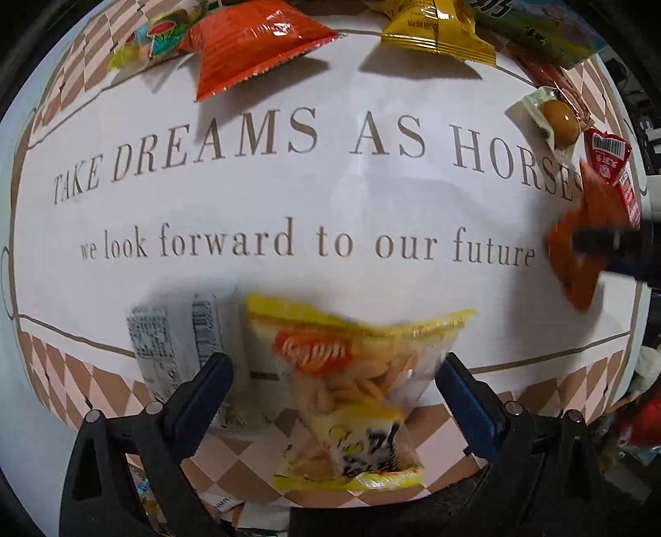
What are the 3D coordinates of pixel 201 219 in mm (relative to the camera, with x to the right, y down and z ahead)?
(-87, -43, 150)

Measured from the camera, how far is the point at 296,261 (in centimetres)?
15.7

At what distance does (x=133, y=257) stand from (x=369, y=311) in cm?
18.2

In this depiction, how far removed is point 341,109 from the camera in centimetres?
14.2

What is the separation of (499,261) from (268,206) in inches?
6.56

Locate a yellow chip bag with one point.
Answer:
(355, 392)

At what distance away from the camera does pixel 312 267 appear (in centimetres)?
15.8

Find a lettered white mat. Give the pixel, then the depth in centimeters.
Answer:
[330, 198], 15.1 centimeters

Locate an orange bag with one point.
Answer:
(252, 45)

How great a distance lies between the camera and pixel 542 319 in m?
0.164

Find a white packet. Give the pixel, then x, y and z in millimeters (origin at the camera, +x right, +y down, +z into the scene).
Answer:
(181, 343), at (-108, 43, 157)

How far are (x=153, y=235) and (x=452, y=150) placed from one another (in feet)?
0.734

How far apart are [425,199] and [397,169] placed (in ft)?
0.088

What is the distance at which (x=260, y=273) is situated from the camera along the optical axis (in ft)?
0.517

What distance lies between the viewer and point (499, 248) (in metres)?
0.155

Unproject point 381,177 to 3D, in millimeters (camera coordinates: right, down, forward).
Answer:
(32, -68, 150)

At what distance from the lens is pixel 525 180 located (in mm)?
147

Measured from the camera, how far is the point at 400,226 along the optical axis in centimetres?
15.4
